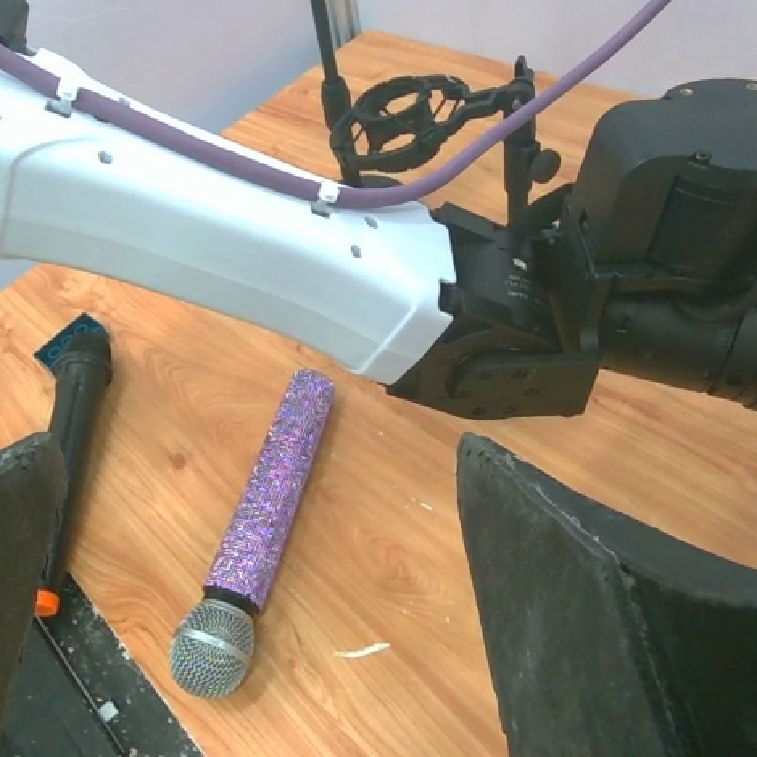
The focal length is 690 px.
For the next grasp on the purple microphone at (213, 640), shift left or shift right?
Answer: left
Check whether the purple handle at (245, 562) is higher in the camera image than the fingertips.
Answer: no
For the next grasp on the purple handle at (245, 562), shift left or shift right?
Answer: left
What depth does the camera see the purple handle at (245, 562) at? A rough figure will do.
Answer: 44 cm
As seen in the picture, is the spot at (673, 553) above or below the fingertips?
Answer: below
